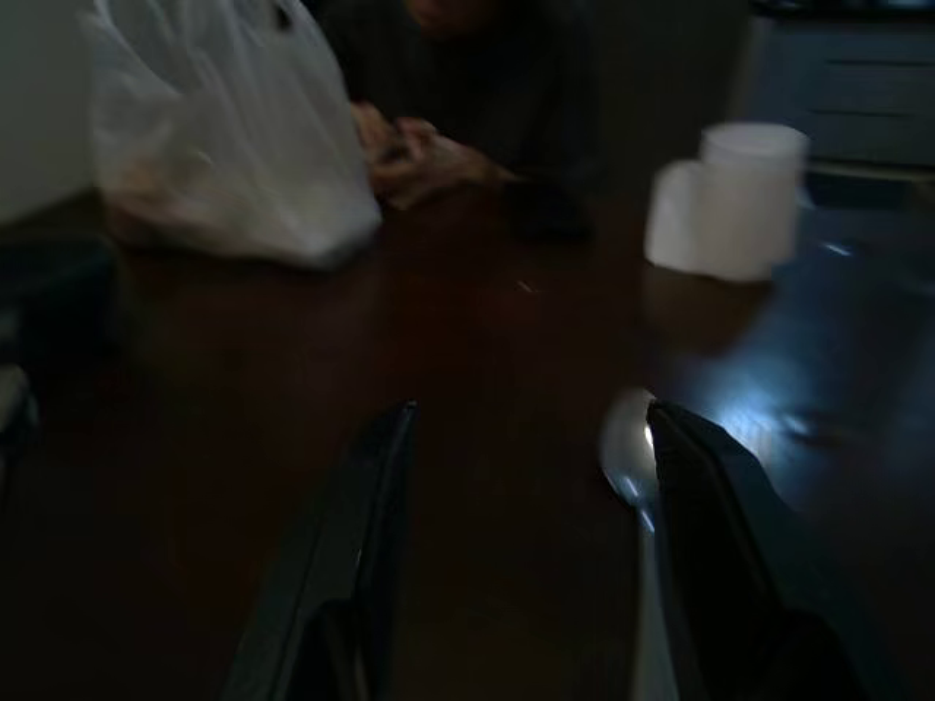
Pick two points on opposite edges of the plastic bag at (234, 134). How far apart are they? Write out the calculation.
Actual size: about 23.3 cm
Opposite edges: (92, 134), (357, 134)
Size in pixels = 357 - 92 = 265 px
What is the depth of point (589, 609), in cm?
23.1
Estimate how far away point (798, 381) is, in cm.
37.0
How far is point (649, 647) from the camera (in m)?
0.217
